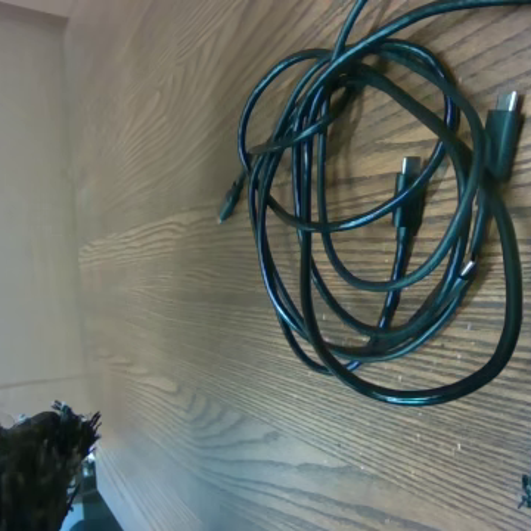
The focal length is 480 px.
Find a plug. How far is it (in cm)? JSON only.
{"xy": [506, 120], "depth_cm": 16.4}
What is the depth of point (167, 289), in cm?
47.3
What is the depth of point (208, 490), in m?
0.423
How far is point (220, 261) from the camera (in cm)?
37.1
